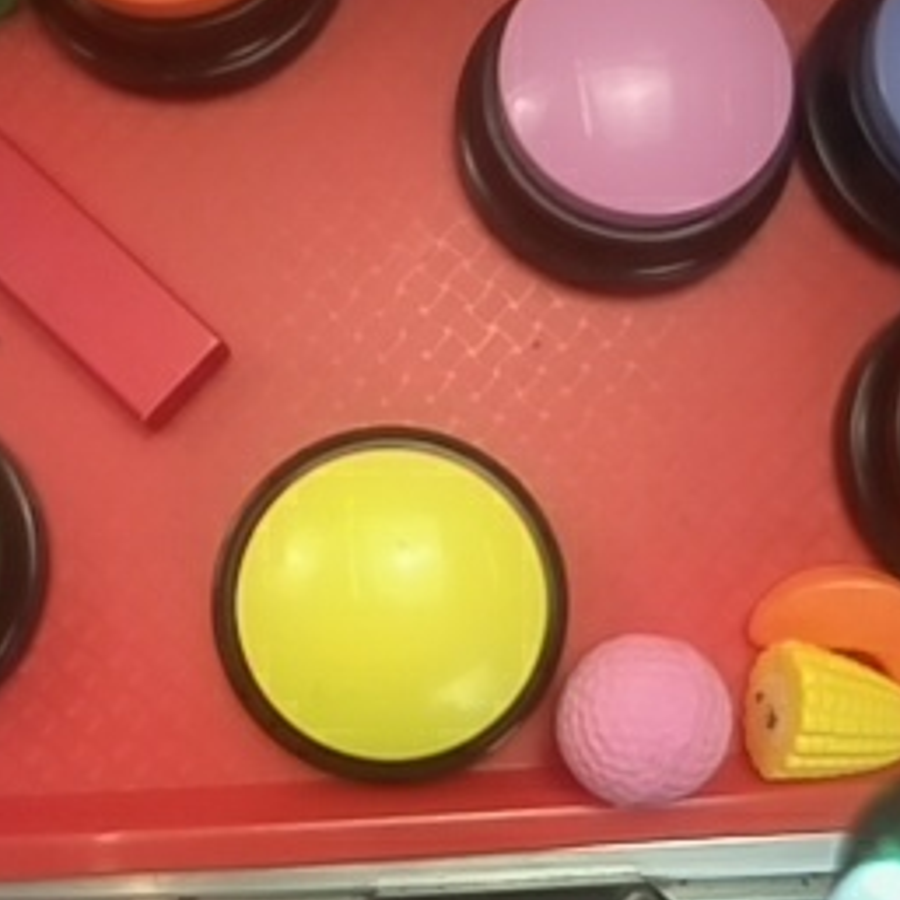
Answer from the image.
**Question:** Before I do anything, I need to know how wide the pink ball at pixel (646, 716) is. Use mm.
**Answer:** Approximately 43 mm

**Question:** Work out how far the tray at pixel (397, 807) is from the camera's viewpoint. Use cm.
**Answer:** Approximately 28.8 cm

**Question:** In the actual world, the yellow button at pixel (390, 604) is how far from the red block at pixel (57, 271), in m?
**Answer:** Approximately 0.126 m

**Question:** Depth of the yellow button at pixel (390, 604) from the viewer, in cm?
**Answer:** Approximately 26.7 cm

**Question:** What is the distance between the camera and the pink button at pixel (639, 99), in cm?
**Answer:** Approximately 27.8 cm

